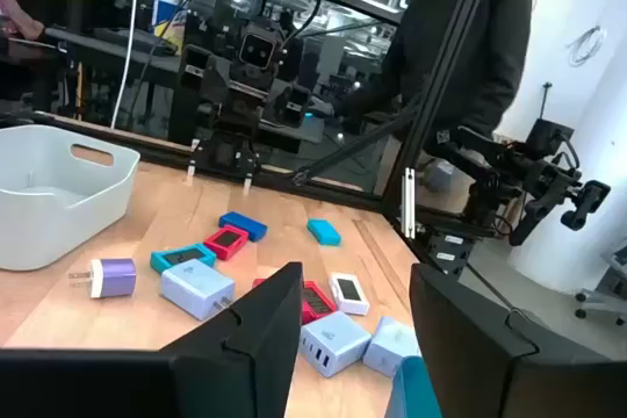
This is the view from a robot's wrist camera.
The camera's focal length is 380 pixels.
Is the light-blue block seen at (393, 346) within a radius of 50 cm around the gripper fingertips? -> yes
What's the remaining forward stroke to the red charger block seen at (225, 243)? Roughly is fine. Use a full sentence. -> The approach depth from the fingertips to the red charger block seen at (225, 243) is about 13 in.
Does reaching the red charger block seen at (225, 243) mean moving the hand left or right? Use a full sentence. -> Relative to my fingers, the red charger block seen at (225, 243) is on my left.
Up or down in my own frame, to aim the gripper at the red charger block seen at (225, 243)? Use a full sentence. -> In the end effector's frame, pointing straight at the red charger block seen at (225, 243) requires the gripper to move down.
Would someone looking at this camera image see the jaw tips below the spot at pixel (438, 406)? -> No.
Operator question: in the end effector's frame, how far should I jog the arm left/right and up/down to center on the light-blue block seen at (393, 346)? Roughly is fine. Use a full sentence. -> The in-plane displacement from the gripper axis to the light-blue block seen at (393, 346) amounts to 2 in to the right and 7 in down.
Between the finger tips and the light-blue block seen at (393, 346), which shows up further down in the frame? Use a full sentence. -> In the frame, the light-blue block seen at (393, 346) appears further down.
